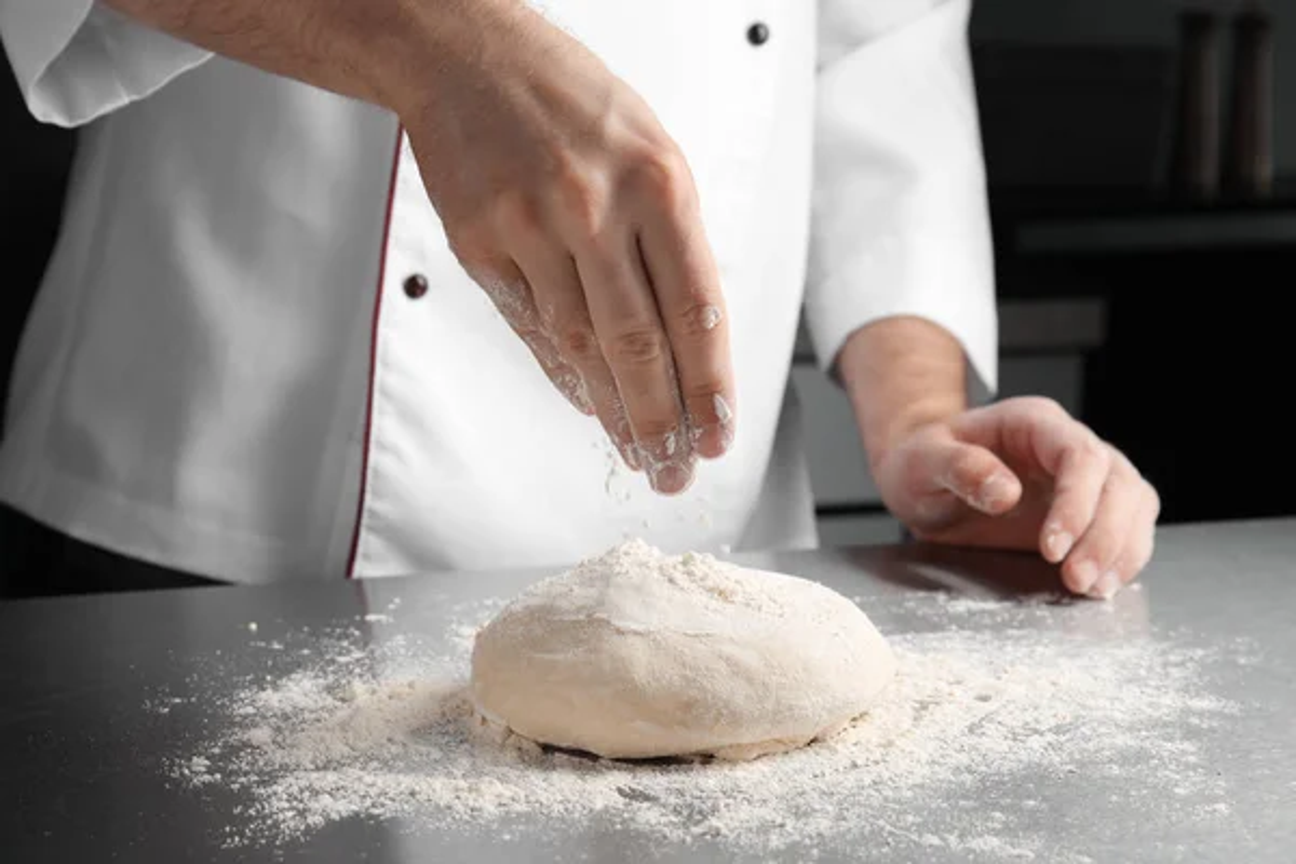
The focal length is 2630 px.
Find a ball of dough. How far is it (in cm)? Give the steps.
Pixel: (679, 657)
Endpoints: (476, 657), (895, 662)
Apparent size = √((895 - 476)² + (662 - 657)²) = 419 px
Real size ≈ 19.0 cm
Distance from the camera = focal length · real size / apparent size = 2630 · 19.0 / 419 = 119.3 cm
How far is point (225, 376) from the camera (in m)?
1.507
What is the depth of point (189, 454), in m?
1.512
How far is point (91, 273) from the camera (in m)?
1.580
